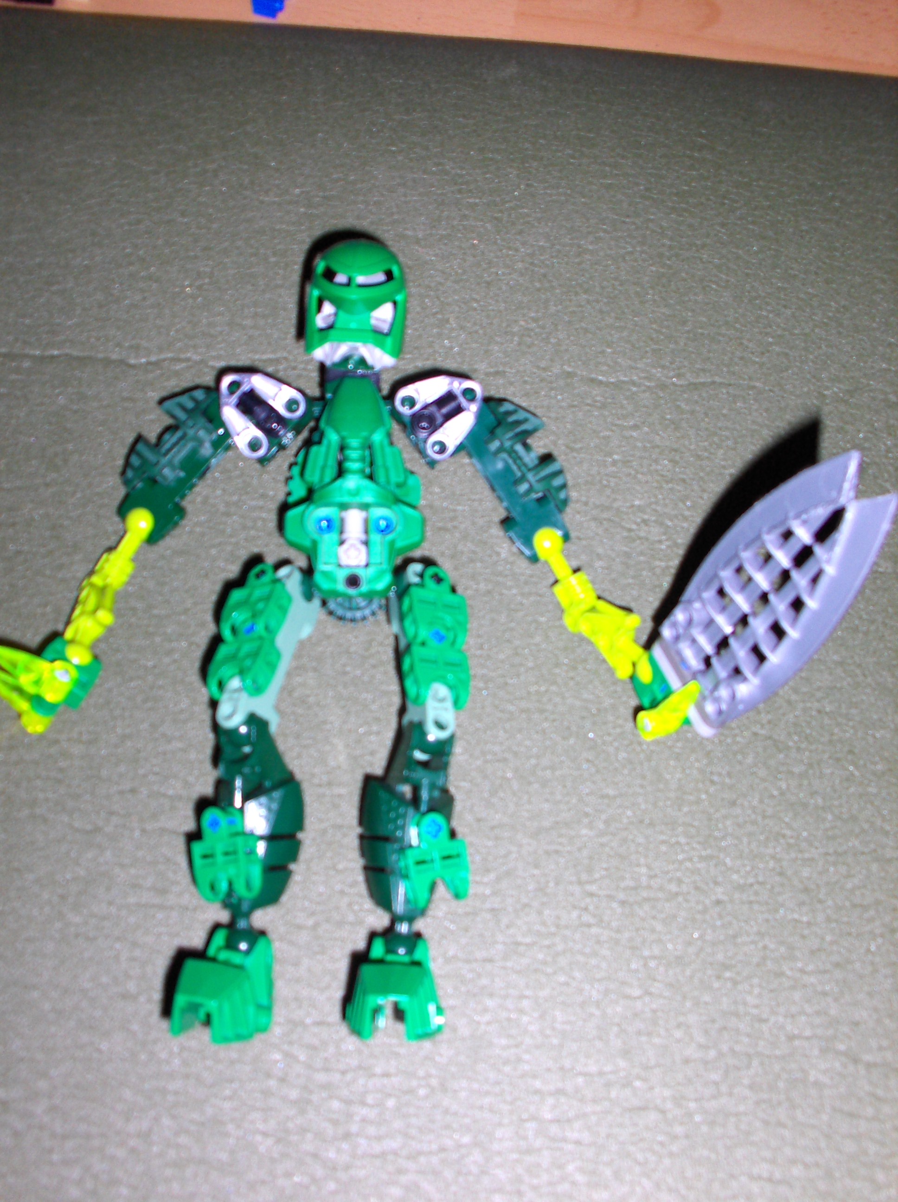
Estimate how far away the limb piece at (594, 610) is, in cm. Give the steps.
Opposite edges: (533, 545), (651, 671)
Actual size ≈ 5.4 cm
Size in the image = √((651 − 533)² + (671 − 545)²) = 173 px
Focal length ≈ 970 px
Distance = focal length × actual size ÷ size in the image = 970 × 5.4 ÷ 173 = 30.3 cm
